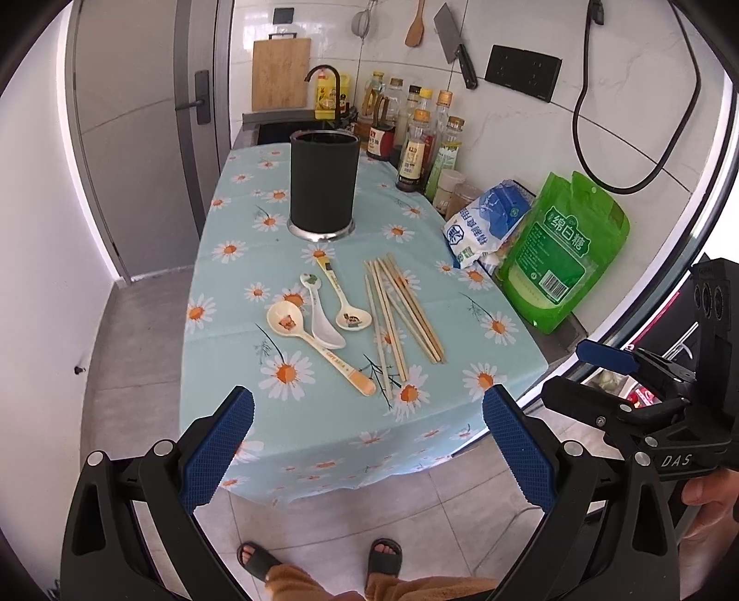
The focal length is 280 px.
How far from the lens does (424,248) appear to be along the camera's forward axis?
482mm

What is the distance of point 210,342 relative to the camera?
0.303 meters

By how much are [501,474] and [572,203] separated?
1.193m

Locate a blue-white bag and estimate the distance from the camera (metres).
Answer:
(485, 221), 0.448 metres

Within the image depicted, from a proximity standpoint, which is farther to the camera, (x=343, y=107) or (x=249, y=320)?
(x=343, y=107)

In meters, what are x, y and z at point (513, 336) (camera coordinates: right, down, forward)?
(0.206, 0.039, 0.375)

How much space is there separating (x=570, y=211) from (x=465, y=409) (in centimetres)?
30.3

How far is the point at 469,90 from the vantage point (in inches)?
17.92

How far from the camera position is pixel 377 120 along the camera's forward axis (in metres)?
0.677

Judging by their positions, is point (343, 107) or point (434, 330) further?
point (343, 107)

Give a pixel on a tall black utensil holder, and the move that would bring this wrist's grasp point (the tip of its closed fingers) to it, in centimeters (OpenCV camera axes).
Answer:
(324, 183), offset (-6.8, -21.9, 25.5)

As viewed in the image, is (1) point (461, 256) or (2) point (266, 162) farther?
(2) point (266, 162)

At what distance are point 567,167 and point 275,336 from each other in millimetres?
480

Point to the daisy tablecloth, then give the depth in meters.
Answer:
(240, 286), 0.368 meters

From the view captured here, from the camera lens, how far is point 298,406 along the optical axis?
0.273 m

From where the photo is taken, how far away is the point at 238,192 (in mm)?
545

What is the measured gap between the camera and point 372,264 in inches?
16.93

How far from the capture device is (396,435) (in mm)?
301

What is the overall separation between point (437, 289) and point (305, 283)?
19.0 cm

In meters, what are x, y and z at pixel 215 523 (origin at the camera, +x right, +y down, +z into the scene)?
(-0.590, 0.810, 0.732)

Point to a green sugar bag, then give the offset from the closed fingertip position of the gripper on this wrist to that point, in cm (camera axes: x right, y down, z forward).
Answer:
(563, 250), offset (27.1, -11.8, 20.0)
